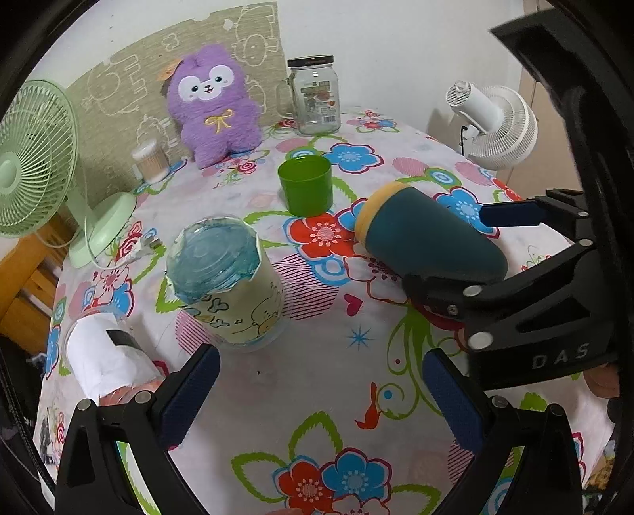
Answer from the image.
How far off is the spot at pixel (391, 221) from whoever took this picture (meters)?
The camera is 0.156 meters from the spot at pixel (391, 221).
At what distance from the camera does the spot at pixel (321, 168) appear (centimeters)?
That's 22.6 centimeters.
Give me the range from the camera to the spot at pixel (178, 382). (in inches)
About 3.0 inches.
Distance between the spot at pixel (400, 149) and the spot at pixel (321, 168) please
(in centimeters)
That's roughly 16.6 centimeters.
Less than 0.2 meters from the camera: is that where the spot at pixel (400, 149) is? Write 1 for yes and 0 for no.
0
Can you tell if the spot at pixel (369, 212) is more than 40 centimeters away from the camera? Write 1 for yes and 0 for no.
0
